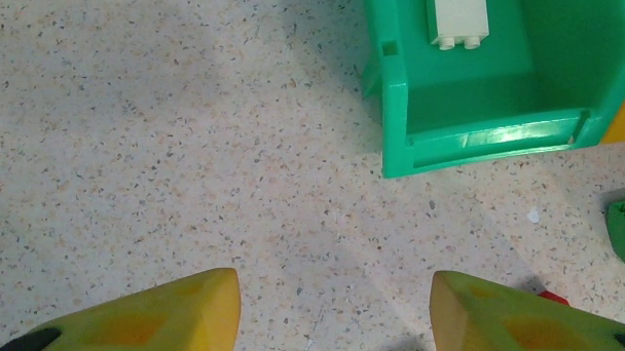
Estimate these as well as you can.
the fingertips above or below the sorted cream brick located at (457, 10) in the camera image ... below
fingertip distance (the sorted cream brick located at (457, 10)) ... 8 inches
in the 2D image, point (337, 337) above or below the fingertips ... below
